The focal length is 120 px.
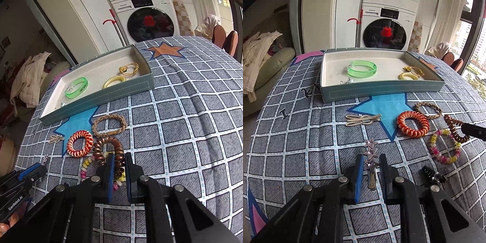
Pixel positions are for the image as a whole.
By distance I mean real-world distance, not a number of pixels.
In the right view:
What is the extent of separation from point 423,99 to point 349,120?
6.62 inches

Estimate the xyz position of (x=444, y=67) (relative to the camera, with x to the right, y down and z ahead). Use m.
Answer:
(0.391, -0.277, 0.425)

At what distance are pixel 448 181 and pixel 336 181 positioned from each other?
158 millimetres

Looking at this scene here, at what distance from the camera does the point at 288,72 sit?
0.290 metres

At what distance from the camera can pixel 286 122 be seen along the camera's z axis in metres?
0.172

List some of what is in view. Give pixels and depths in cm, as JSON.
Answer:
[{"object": "checked tablecloth", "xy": [295, 134], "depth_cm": 15.9}, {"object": "rhinestone star hair clip", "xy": [370, 157], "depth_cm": 12.5}]

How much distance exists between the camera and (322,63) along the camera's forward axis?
0.243 metres

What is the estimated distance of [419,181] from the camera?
0.122 m

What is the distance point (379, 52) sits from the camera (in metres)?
0.340

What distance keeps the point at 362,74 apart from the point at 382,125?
0.136 m

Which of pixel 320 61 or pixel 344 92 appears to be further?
pixel 320 61

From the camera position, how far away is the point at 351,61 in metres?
0.316

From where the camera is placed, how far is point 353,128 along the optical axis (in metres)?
0.171

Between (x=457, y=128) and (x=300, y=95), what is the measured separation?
342mm

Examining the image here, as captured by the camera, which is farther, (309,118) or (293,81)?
(293,81)

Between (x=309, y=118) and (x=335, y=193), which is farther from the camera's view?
(x=309, y=118)

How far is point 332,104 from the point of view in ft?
0.660

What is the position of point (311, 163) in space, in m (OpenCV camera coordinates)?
(-0.070, 0.053, 0.132)
